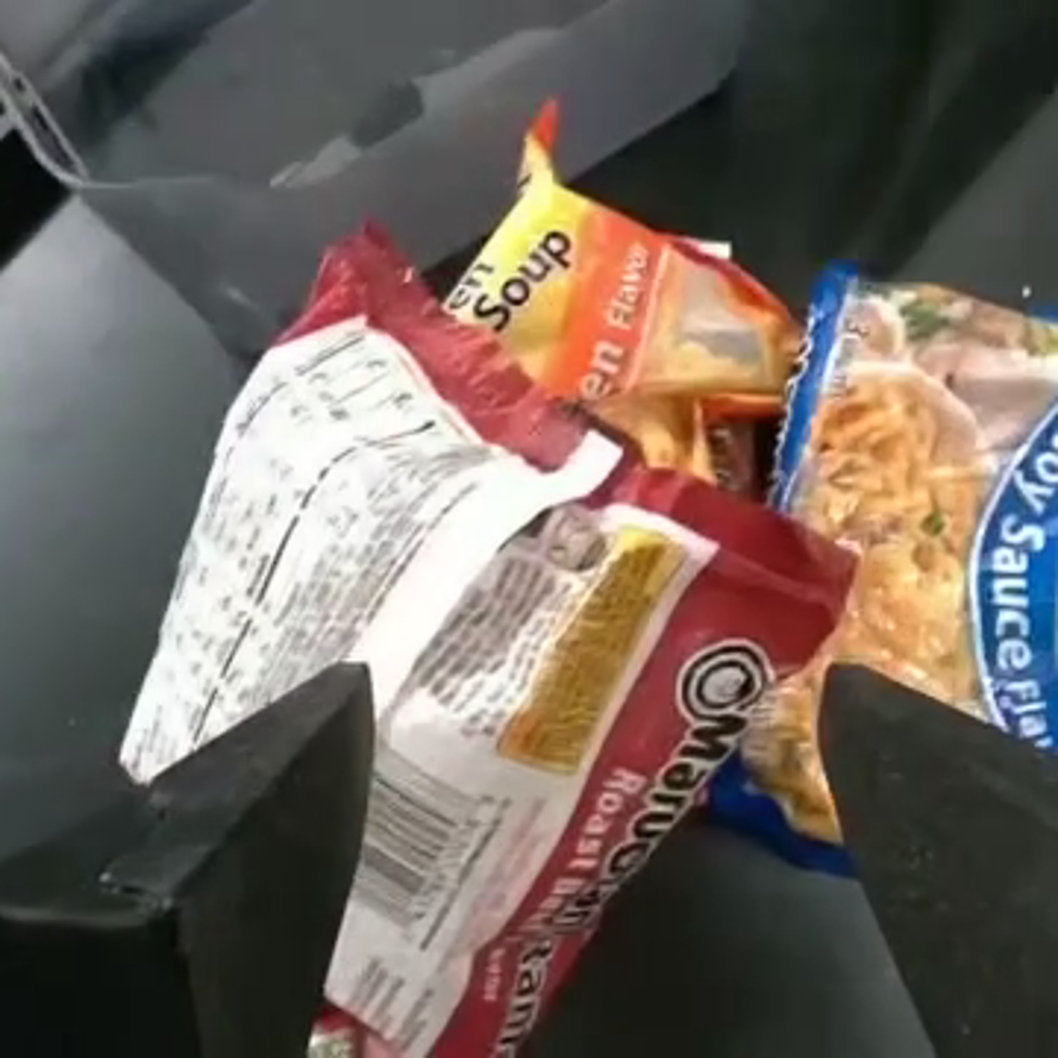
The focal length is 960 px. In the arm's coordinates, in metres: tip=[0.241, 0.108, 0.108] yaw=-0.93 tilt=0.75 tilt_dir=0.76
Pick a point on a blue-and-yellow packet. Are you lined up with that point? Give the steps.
Blue-and-yellow packet: pixel (1056, 465)
Where the gripper would land if lowered straight down: (608, 761)
Offset right in the picture ≈ 0.096 m
Offset up in the picture ≈ 0.067 m
Picture right, in the arm's axes = (cos(yaw), sin(yaw)) = (cos(-0.93), sin(-0.93)) = (0.598, -0.802)
Picture up, in the arm's axes = (-sin(yaw), cos(yaw)) = (0.802, 0.598)
Move = offset right · picture right + offset up · picture up = 0.096 · (0.598, -0.802) + 0.067 · (0.802, 0.598) = (0.111, -0.037) m
Target = tip + move = (0.241, 0.108) + (0.111, -0.037) = (0.352, 0.071) m
Distance to move = √(0.111² + (-0.037)²) = 0.117 m
Lined up (within 0.02 m)? 0.117 ≥ 0.02, so no
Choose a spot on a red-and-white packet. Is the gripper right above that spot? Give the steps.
Red-and-white packet: pixel (574, 603)
Where the gripper would land if lowered straight down: (608, 761)
Offset right in the picture ≈ -0.004 m
Offset up in the picture ≈ 0.021 m
Picture right, in the arm's axes = (cos(yaw), sin(yaw)) = (cos(-0.93), sin(-0.93)) = (0.598, -0.802)
Picture up, in the arm's axes = (-sin(yaw), cos(yaw)) = (0.802, 0.598)
Move = offset right · picture right + offset up · picture up = -0.004 · (0.598, -0.802) + 0.021 · (0.802, 0.598) = (0.014, 0.016) m
Target = tip + move = (0.241, 0.108) + (0.014, 0.016) = (0.255, 0.124) m
Distance to move = √(0.014² + 0.016²) = 0.021 m
Lined up (within 0.02 m)? 0.021 ≥ 0.02, so no
